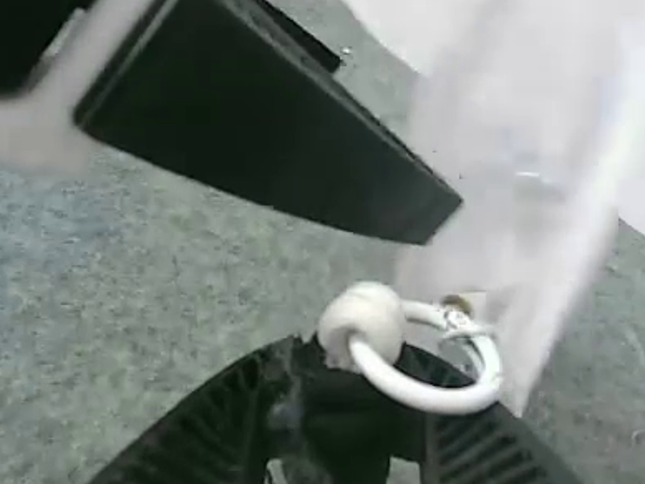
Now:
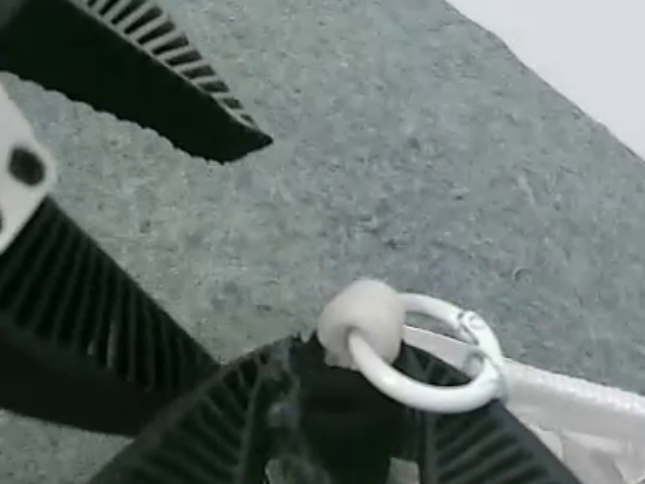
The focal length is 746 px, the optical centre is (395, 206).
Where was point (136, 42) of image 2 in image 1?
moved
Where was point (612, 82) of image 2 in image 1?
out of view
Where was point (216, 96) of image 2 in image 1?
moved
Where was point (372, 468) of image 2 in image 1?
on the gripper
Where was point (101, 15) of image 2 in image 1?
moved
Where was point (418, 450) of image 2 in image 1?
on the gripper
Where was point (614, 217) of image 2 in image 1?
out of view
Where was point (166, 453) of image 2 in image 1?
on the gripper
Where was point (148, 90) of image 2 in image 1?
moved
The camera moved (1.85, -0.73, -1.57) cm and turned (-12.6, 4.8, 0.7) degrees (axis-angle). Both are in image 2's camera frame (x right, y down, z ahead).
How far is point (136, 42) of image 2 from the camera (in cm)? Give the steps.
In image 1: it moved, so can't triangulate
Depth by eye ≈ 15.0 cm
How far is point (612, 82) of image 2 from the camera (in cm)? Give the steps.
In image 1: out of view, so can't triangulate
Depth by eye ≈ 50.2 cm
